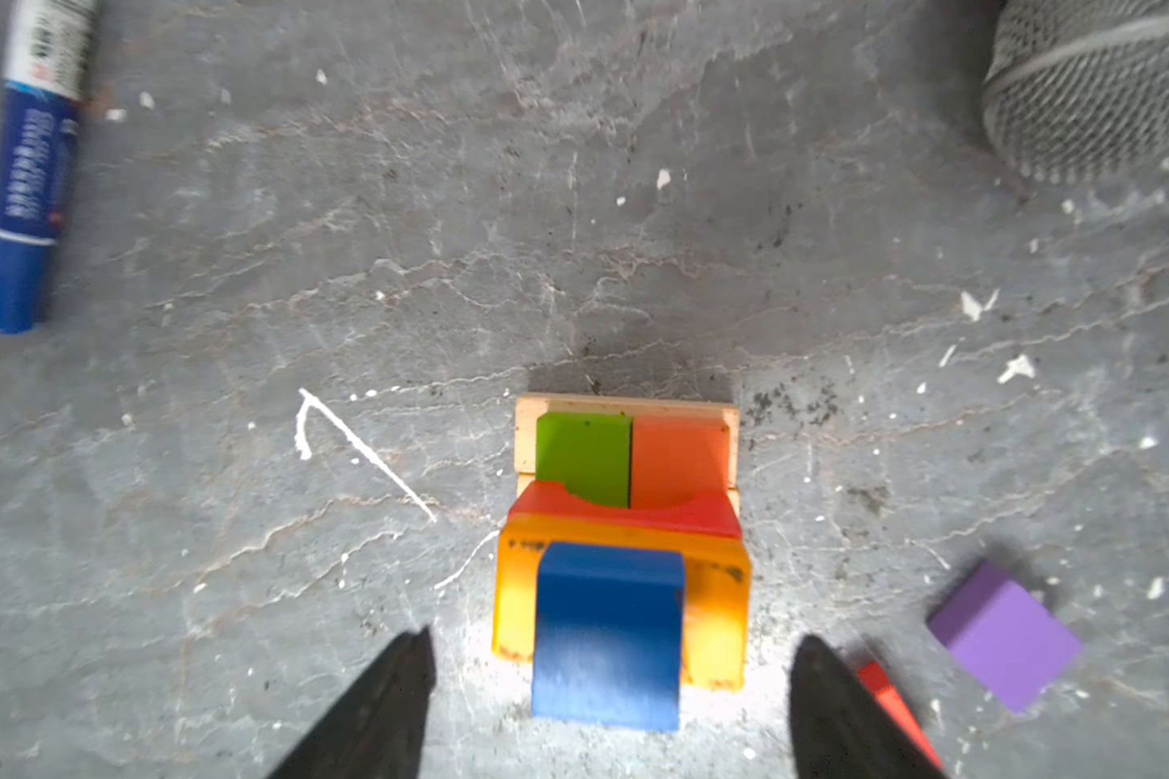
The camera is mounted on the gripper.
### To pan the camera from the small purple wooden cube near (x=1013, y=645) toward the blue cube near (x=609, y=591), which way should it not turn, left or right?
right

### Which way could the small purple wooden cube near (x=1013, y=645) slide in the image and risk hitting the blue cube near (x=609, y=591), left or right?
left

